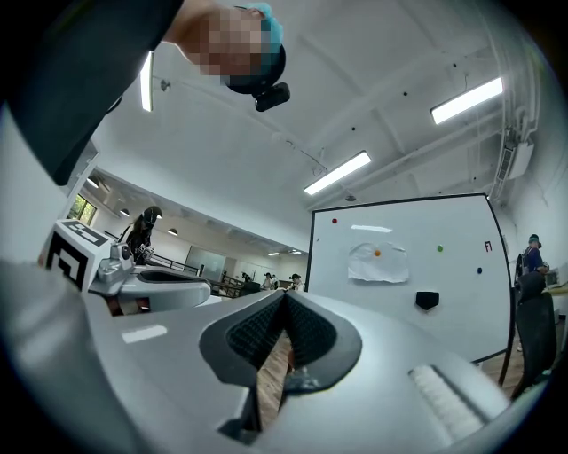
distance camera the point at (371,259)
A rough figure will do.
2 ft
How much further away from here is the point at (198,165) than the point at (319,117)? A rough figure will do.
3 ft
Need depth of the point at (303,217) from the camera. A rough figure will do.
15 ft
